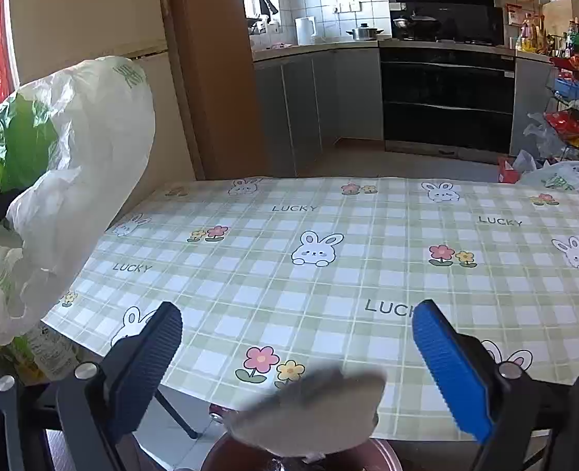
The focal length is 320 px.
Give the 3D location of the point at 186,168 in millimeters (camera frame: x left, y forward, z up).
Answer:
(340, 1003, 217)

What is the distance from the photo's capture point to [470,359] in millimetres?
74

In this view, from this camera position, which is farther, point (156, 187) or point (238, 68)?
point (238, 68)

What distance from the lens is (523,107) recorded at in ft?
4.919

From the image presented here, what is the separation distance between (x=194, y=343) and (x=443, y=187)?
0.594m

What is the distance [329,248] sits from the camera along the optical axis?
534mm

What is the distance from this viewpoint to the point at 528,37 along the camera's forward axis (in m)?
1.293

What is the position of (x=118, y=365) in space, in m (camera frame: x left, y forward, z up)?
(0.047, 0.073, -0.036)

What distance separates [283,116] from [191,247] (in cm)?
115.7

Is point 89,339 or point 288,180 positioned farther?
point 288,180

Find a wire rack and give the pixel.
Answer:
(578,105)

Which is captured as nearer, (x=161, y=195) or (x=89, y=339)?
(x=89, y=339)

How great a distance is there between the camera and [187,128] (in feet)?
3.219

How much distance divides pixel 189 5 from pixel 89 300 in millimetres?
869

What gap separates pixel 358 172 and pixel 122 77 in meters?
1.892

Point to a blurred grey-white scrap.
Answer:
(313, 412)

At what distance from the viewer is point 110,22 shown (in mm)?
612

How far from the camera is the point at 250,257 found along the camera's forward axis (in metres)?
0.543

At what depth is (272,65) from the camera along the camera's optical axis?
53.89 inches
